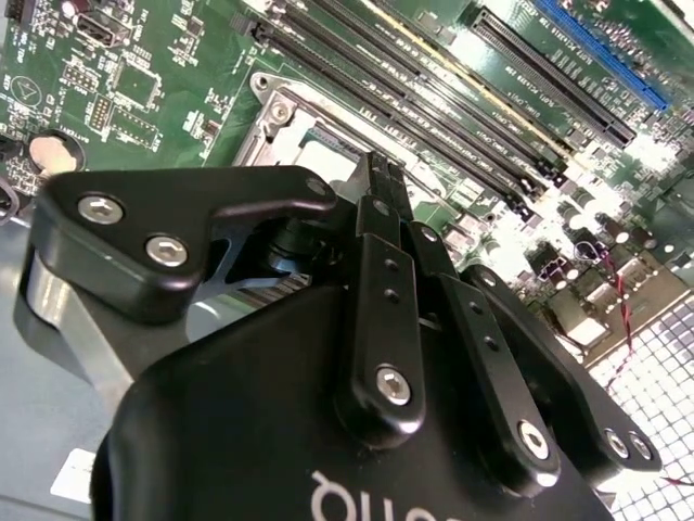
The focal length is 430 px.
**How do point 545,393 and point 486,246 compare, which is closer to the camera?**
That would be point 545,393.

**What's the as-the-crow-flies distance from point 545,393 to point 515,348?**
Around 1.3cm, point to point.

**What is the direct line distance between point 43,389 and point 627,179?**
27.3cm or so.

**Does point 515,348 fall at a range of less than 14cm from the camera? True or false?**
true

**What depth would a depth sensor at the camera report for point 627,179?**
Roughly 20.8cm from the viewpoint.

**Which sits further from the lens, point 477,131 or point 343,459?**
Point 477,131 is further.

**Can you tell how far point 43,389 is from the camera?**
16.4cm from the camera.

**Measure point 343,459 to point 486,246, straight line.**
roughly 18.4cm

